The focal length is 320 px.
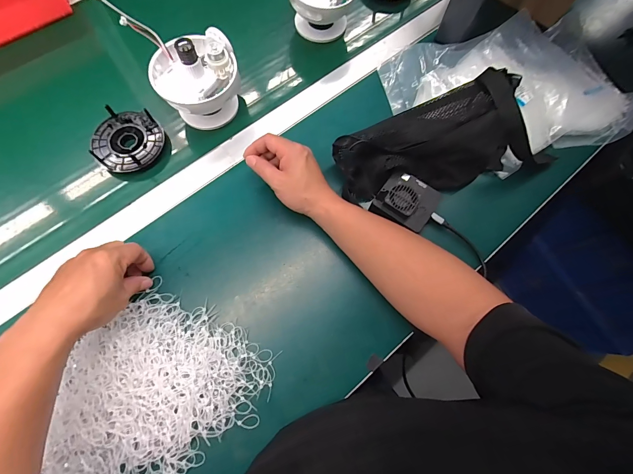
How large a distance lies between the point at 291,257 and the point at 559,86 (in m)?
0.488

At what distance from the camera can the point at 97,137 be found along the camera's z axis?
466mm

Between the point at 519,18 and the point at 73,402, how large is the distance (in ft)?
2.656

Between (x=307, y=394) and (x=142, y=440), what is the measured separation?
7.40 inches

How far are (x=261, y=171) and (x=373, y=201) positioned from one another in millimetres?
157

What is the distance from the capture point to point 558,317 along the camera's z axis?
100.1 cm

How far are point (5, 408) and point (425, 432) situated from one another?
1.137 feet

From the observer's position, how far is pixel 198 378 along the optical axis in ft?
1.222

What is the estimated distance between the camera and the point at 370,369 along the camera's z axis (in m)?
0.399

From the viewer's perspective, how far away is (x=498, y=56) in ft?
1.700

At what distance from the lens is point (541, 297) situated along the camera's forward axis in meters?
1.024

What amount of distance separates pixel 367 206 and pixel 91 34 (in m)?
0.640

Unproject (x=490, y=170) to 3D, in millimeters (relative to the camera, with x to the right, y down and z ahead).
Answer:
(263, -101, 481)

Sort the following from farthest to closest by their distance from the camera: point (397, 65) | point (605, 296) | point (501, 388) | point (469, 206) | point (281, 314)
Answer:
point (605, 296), point (397, 65), point (469, 206), point (281, 314), point (501, 388)

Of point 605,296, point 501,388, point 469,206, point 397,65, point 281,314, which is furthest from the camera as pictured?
point 605,296

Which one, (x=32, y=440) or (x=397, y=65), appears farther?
(x=397, y=65)

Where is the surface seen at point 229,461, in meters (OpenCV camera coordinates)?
(-0.101, 0.260, 0.367)

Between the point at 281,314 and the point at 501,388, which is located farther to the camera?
the point at 281,314

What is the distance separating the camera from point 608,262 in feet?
2.389

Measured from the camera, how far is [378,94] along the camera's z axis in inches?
20.59

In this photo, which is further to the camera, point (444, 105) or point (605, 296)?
point (605, 296)

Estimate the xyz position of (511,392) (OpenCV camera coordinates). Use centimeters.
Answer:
(15.5, 12.3, 25.2)

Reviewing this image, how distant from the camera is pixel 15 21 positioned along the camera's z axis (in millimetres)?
521
